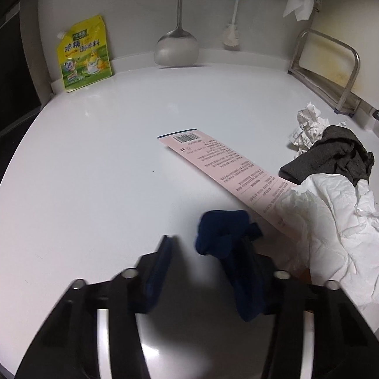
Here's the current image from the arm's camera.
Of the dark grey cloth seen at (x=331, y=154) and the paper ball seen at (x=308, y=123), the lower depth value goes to the dark grey cloth.
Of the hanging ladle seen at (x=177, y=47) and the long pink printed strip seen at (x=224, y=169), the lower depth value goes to the long pink printed strip.
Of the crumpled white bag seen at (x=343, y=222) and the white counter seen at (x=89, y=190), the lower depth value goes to the crumpled white bag.
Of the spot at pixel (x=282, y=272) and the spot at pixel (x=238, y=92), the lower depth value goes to the spot at pixel (x=282, y=272).
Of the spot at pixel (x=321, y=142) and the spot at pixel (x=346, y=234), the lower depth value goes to the spot at pixel (x=346, y=234).
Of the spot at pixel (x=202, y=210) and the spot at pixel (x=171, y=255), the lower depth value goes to the spot at pixel (x=171, y=255).
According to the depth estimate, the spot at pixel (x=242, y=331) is 9.0 cm from the camera.
